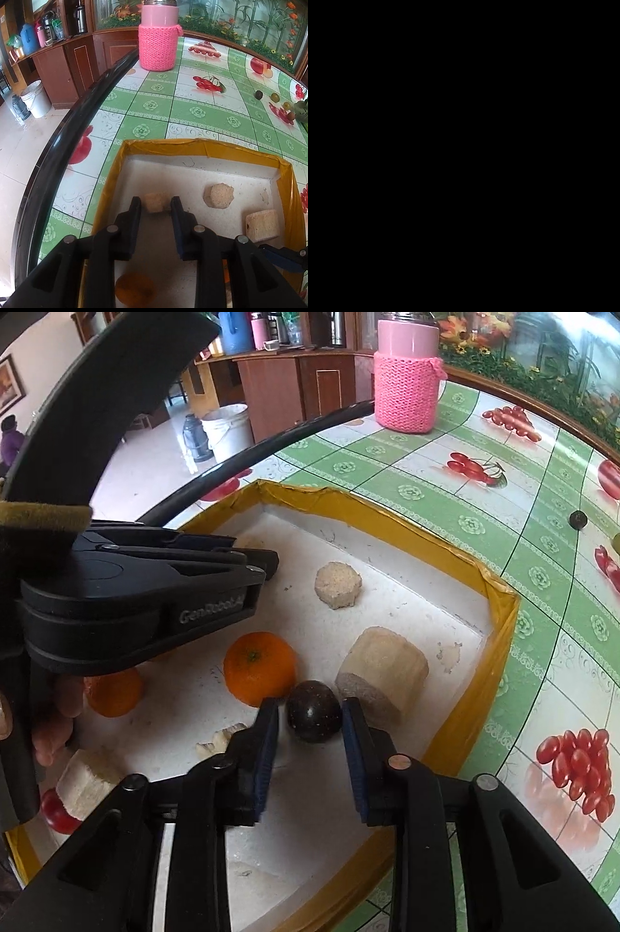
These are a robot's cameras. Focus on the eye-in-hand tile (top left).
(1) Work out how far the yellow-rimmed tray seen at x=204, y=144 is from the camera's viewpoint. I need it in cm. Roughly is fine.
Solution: Close to 12 cm.
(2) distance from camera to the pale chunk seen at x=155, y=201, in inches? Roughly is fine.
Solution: Its depth is about 4 in.
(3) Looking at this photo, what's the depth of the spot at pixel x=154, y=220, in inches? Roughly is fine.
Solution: 5 in, roughly.
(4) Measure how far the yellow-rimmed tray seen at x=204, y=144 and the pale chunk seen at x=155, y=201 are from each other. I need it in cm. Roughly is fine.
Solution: About 6 cm.
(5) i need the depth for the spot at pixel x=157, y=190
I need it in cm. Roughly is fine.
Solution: Close to 13 cm.
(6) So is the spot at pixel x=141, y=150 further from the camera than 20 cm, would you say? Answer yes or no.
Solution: No
